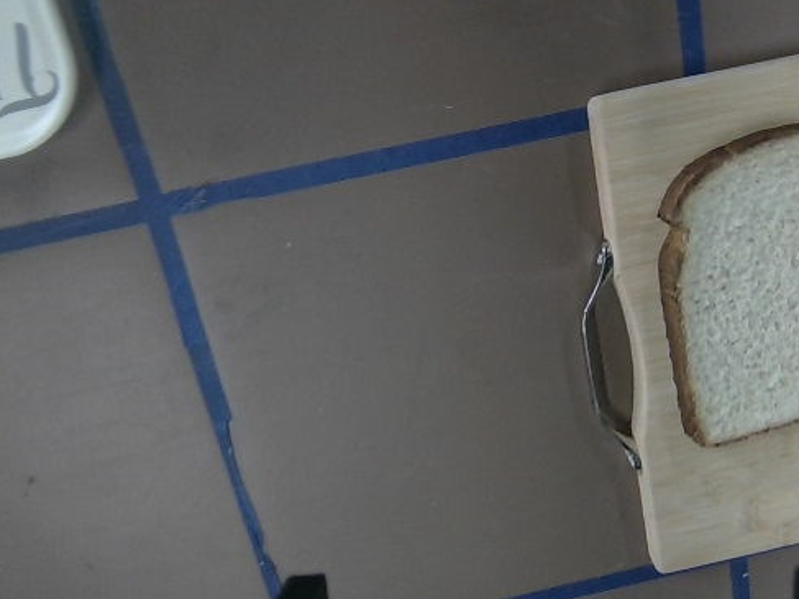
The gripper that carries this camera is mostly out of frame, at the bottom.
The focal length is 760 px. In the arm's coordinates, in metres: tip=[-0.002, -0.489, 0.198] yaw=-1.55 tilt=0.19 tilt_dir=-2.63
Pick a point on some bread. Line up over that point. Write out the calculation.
Bread: at (781, 253)
Spot straight below the gripper: (486, 326)
Offset right in the image ≈ 0.129 m
Offset up in the image ≈ 0.034 m
Image right, in the arm's axes = (cos(yaw), sin(yaw)) = (cos(-1.55), sin(-1.55)) = (0.021, -1.000)
Image up, in the arm's axes = (-sin(yaw), cos(yaw)) = (1.000, 0.021)
Move = offset right × image right + offset up × image up = 0.129 × (0.021, -1.000) + 0.034 × (1.000, 0.021) = (0.037, -0.128) m
Target = tip + move = (-0.002, -0.489) + (0.037, -0.128) = (0.035, -0.617) m
Distance to move = √(0.037² + (-0.128)²) = 0.133 m
Already lined up (within 0.02 m)? 0.133 ≥ 0.02, so no
